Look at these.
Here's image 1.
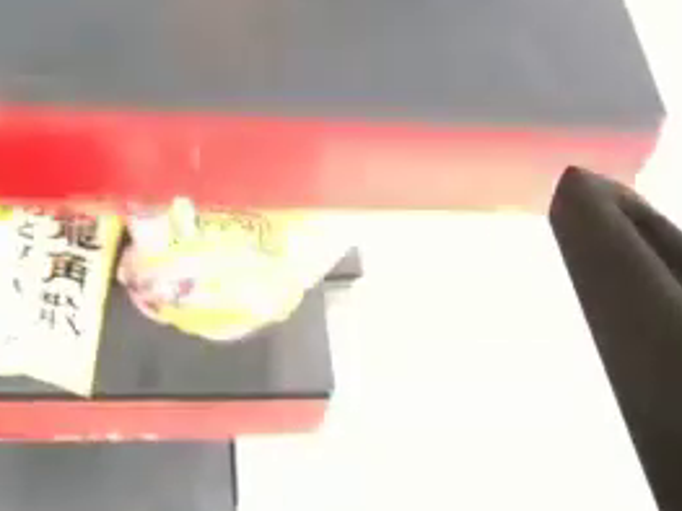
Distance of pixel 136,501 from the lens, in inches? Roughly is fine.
40 inches
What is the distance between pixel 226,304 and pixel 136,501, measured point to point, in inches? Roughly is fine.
18 inches
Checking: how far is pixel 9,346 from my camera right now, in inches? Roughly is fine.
25 inches
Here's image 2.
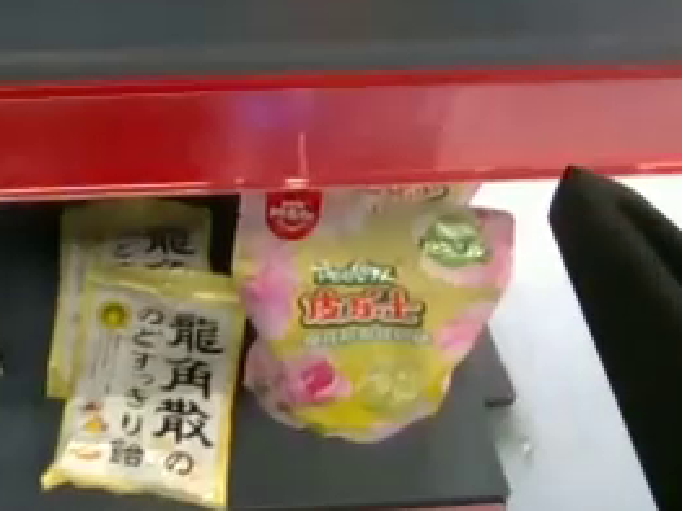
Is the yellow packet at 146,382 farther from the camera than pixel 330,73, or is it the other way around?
The yellow packet at 146,382
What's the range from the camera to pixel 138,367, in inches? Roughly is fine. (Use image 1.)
27 inches
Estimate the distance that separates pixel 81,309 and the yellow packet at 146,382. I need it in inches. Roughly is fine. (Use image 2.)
3 inches
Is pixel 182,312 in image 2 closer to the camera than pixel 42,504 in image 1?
Yes
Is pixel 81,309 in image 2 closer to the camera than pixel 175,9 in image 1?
No
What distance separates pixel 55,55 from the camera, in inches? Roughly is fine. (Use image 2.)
11 inches
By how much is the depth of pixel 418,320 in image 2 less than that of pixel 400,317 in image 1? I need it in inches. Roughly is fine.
30 inches
